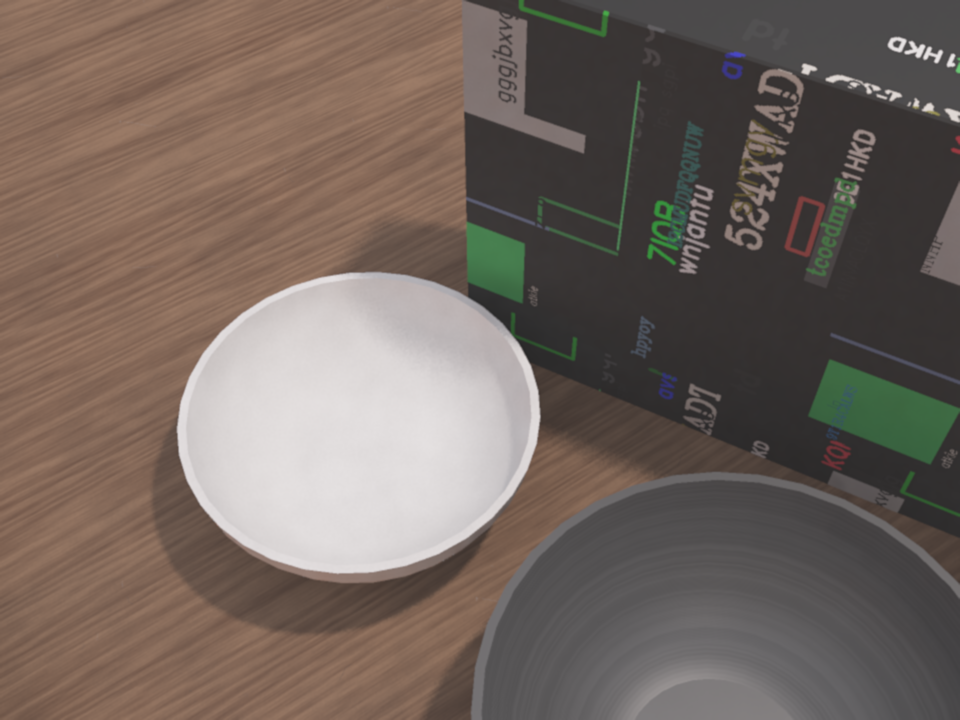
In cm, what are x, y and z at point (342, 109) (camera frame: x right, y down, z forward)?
(-6.7, -12.3, 59.9)

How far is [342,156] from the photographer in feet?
1.90

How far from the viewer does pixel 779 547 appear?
16.41 inches

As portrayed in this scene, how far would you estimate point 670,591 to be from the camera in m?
0.42

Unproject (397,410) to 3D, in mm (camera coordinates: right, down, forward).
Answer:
(-33, 20, 488)

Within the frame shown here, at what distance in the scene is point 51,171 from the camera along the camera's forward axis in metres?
0.57

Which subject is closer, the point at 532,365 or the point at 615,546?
the point at 615,546

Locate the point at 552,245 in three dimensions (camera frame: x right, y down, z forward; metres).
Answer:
(0.026, -0.042, 0.443)

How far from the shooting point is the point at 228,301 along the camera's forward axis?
0.53m

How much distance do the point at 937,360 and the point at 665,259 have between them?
9.4 centimetres

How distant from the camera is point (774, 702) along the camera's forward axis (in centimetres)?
41.6

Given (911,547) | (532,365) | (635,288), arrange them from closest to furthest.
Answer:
(911,547) < (635,288) < (532,365)

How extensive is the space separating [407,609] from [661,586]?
9.2 cm

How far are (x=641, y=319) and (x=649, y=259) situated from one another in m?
0.03

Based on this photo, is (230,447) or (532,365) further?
(532,365)

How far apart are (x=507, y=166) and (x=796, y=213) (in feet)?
0.34

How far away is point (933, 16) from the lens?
352mm

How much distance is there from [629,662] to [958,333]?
15.4 centimetres

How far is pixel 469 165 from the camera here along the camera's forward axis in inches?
17.02

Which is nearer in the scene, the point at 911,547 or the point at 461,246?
the point at 911,547

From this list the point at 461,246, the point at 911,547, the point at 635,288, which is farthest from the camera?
the point at 461,246

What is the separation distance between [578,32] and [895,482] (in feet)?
0.68

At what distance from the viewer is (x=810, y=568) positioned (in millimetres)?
415
